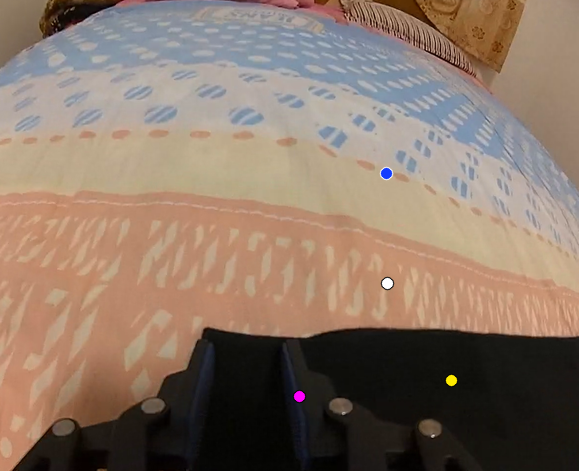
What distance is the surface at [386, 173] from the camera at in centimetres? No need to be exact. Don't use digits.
Twenty-two centimetres
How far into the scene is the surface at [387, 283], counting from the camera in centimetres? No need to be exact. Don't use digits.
Fifteen centimetres
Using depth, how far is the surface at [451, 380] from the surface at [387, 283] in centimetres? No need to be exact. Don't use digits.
Six centimetres
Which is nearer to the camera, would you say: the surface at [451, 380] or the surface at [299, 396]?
The surface at [299, 396]
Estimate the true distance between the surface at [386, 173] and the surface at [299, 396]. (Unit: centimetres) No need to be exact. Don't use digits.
Nineteen centimetres
